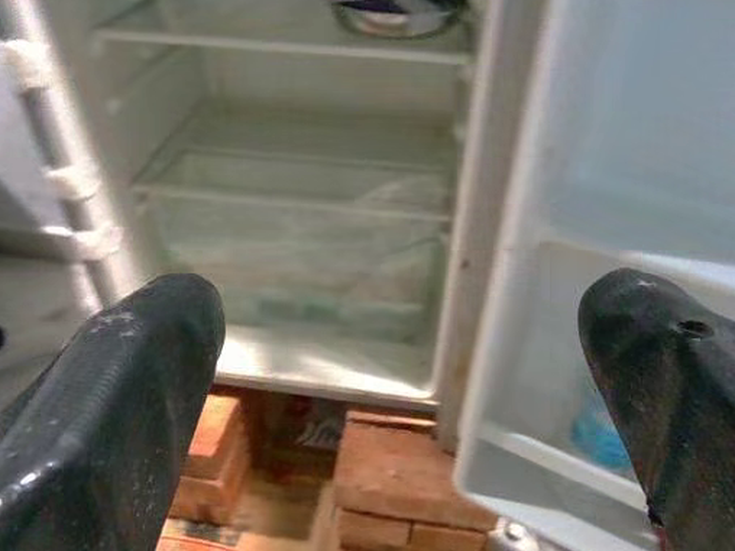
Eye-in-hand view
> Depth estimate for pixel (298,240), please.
28.4 in
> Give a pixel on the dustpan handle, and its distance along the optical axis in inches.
not in view
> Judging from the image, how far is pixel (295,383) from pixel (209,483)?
7.0 in
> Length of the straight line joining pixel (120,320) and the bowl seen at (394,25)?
21.1 in
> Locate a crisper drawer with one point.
(294,236)
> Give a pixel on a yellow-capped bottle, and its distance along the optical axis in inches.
no yellow-capped bottle in this image
